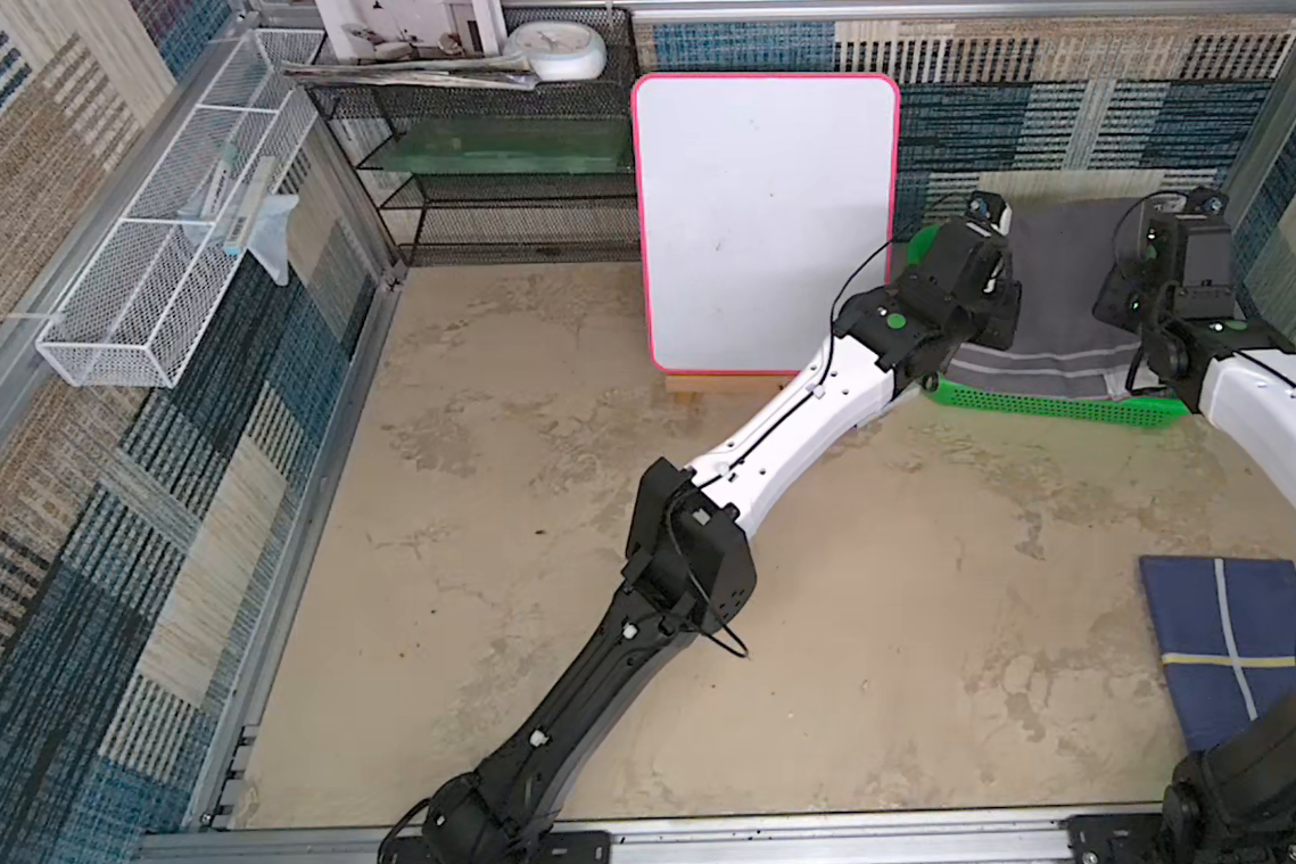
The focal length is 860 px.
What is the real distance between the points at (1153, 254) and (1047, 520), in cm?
37.0
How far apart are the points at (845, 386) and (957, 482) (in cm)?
38.7
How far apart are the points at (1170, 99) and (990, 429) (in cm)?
48.0
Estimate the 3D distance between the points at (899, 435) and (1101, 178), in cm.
47.2
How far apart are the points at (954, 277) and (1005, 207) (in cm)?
15.8
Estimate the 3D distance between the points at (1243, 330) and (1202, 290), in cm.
5.0
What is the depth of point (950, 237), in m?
0.722
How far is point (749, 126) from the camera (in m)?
0.905
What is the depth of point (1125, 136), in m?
1.136
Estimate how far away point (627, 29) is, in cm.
95.4
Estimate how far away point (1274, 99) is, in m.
1.070
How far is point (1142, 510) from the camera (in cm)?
96.8
